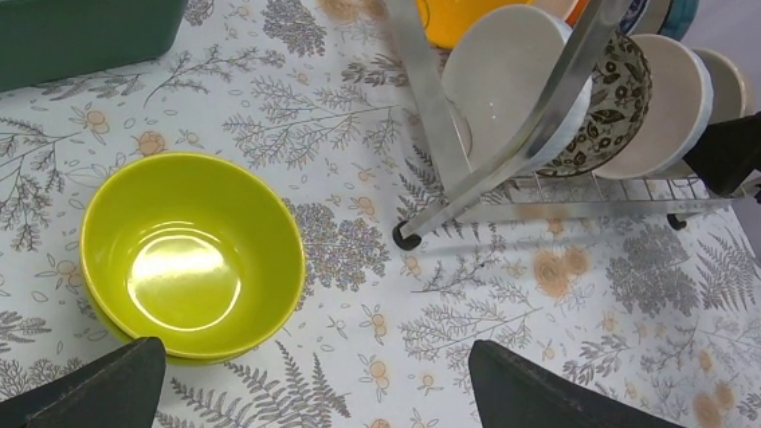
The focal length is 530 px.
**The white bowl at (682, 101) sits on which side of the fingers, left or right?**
right

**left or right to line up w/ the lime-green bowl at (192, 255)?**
left

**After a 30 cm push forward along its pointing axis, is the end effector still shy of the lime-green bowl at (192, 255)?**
no

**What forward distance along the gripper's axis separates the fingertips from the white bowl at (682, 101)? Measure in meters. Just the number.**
0.294

